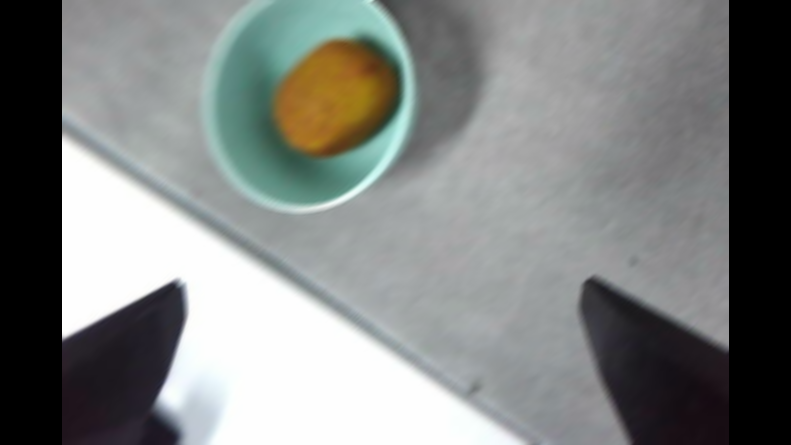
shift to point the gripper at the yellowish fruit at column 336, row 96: left by 1 inch, then up by 0 inches
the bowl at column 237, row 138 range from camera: 12 inches
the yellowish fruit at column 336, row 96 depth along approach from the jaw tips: 7 inches
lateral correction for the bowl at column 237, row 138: left
